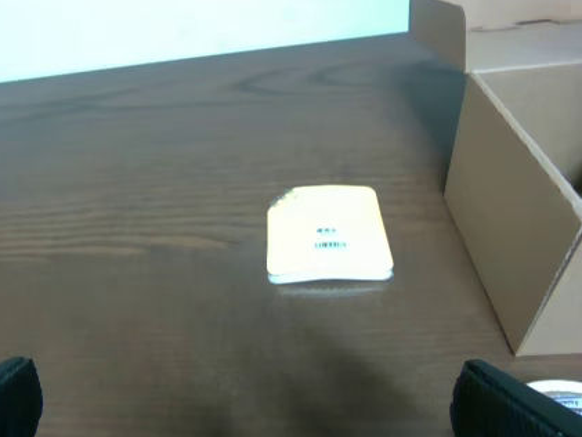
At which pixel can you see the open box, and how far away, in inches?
(509, 238), 9.6 inches
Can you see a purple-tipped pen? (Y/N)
N
